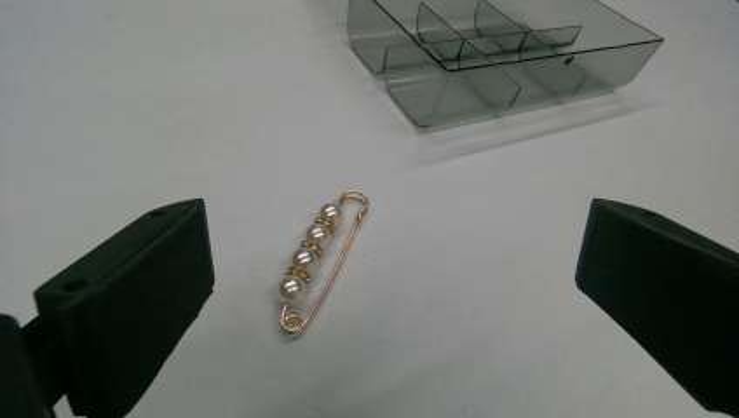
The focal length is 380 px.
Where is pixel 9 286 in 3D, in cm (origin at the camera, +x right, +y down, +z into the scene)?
(-13.1, 2.8, 13.7)

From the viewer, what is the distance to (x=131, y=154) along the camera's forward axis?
0.615ft

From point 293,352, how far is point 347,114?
0.480ft

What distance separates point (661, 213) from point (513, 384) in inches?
5.81

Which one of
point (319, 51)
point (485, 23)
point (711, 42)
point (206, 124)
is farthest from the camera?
point (711, 42)

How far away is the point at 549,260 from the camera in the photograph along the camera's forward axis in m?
0.180

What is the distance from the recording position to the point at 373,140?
0.721 ft

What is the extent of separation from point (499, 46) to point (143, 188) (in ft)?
0.870

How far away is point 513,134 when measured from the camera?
242 mm

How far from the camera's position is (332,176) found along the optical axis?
0.642 ft

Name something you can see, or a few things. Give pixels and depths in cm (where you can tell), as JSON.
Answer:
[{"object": "box", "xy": [504, 53]}, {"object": "gold safety-pin brooch", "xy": [316, 258], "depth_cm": 15.6}]

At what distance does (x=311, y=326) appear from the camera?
14.4 centimetres

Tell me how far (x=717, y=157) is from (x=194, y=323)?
1.093 ft

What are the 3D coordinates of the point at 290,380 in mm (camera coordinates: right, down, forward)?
(-28, 59, 130)

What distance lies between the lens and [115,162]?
0.598ft

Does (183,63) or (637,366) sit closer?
(637,366)

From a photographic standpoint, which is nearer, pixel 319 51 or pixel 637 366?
pixel 637 366

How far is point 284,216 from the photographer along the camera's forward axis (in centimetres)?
17.5
